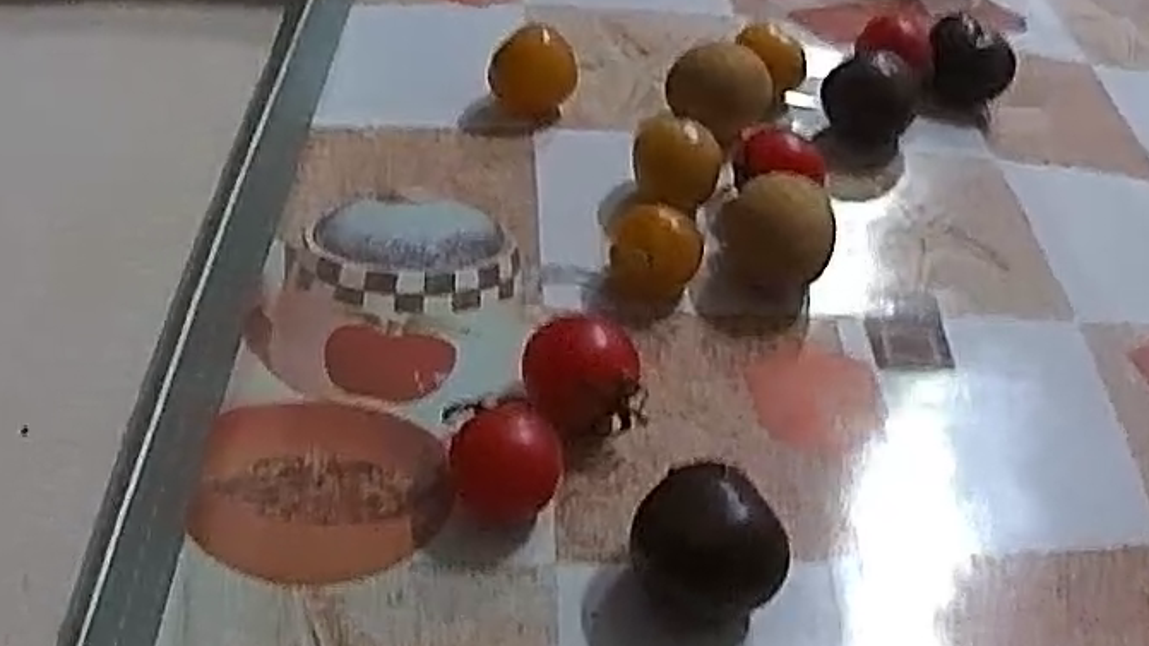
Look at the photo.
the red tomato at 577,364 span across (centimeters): 2.2
